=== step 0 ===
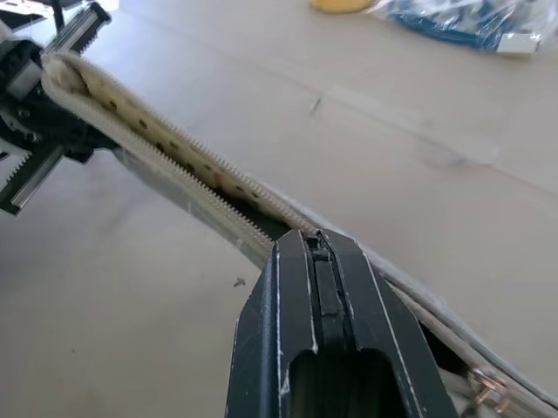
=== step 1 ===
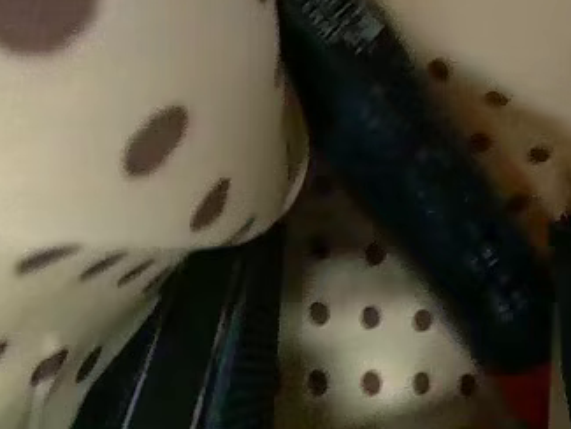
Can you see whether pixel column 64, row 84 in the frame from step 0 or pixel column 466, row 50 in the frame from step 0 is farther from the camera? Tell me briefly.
Pixel column 466, row 50 in the frame from step 0 is further away.

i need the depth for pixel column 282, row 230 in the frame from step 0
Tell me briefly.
Around 103 mm.

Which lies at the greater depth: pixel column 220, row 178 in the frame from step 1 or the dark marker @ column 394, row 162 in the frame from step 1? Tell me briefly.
The more distant is the dark marker @ column 394, row 162 in the frame from step 1.

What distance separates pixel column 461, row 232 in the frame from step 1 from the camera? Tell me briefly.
Estimated at 96 mm.

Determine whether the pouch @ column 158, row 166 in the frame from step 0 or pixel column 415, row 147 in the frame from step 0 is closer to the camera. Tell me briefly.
The pouch @ column 158, row 166 in the frame from step 0 is closest.

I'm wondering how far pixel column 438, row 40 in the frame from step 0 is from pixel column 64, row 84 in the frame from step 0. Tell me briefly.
Straight line: 434 mm.

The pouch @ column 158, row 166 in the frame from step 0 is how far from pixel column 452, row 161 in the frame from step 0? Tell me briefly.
It comes to 259 mm.

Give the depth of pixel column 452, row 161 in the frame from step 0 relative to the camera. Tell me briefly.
About 288 mm.

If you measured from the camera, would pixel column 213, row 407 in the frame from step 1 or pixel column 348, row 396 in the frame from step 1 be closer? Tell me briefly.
Closer: pixel column 213, row 407 in the frame from step 1

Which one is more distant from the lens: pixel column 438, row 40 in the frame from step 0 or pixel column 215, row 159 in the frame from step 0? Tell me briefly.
The more distant is pixel column 438, row 40 in the frame from step 0.

